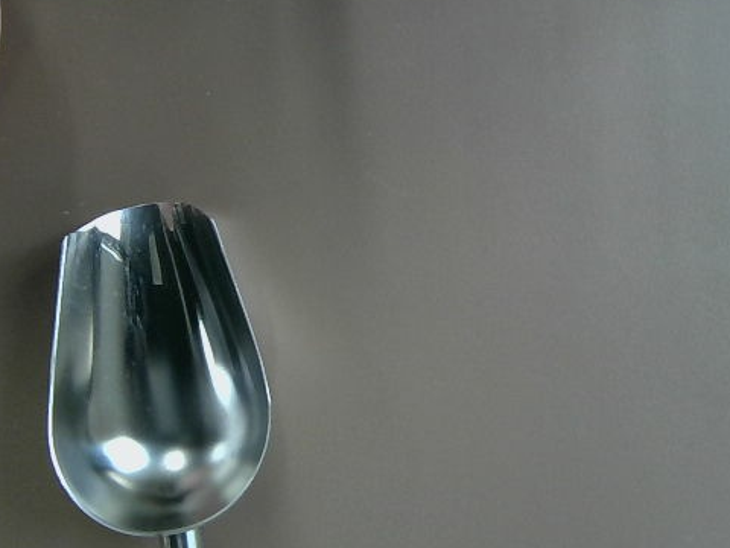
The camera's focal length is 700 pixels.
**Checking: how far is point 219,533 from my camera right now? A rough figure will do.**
0.35 meters.

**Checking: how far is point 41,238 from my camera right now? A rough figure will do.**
0.34 meters.

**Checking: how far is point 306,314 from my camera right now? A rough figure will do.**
0.35 meters.

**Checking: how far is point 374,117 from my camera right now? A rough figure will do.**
0.34 meters.

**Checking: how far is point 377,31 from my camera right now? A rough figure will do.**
0.34 meters.

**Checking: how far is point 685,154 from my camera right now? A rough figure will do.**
0.34 meters.

